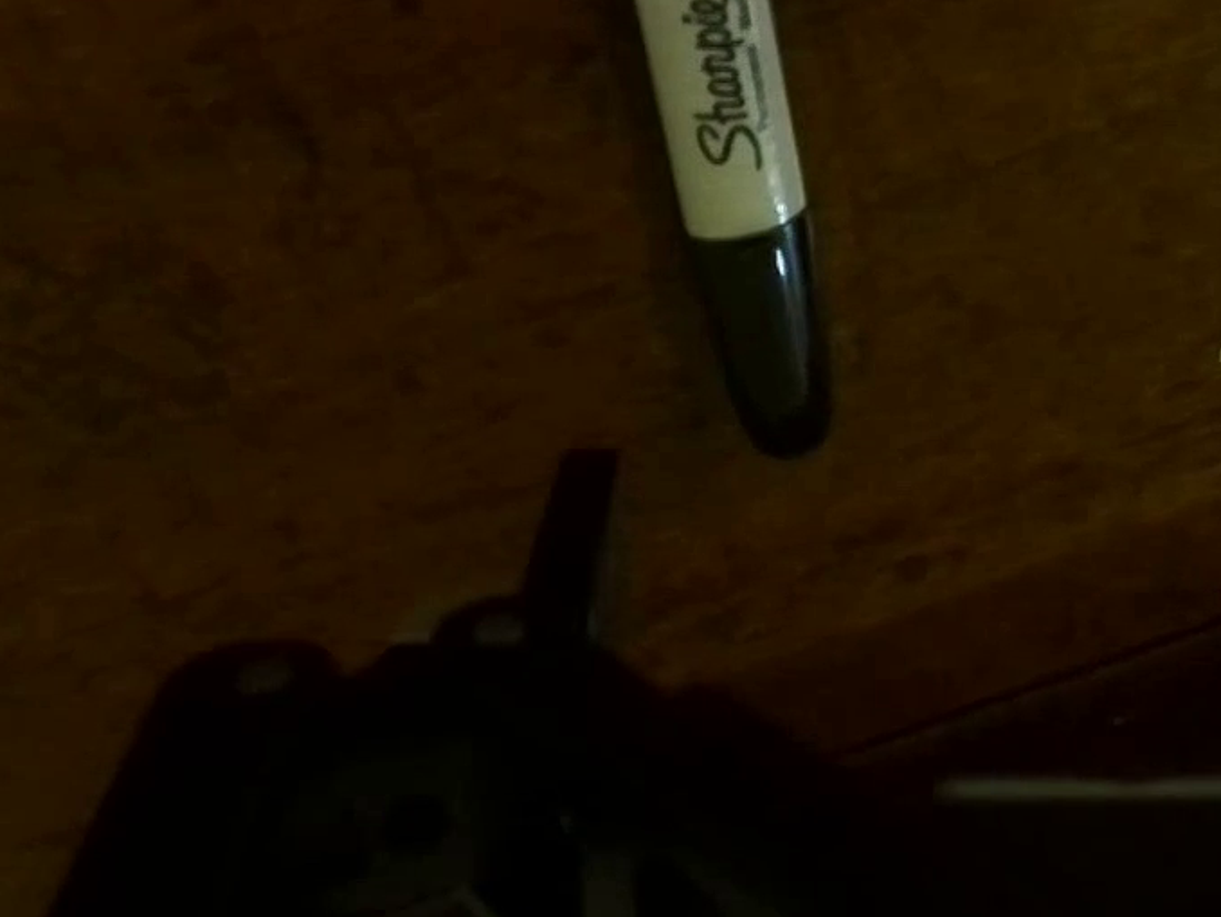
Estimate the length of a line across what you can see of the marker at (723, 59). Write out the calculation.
True size ≈ 2.1 cm
Endpoints: (651, 74), (780, 48)
Apparent size = √((780 - 651)² + (74 - 48)²) = 132 px
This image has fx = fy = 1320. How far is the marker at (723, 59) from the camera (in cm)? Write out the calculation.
Depth = focal length · true size / apparent size = 1320 · 2.1 / 132 = 21.0 cm
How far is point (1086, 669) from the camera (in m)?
0.32
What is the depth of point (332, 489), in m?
0.26
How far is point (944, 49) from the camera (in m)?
0.23
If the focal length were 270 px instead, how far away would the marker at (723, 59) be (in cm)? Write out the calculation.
Depth = focal length · true size / apparent size = 270 · 2.1 / 132 = 4.3 cm
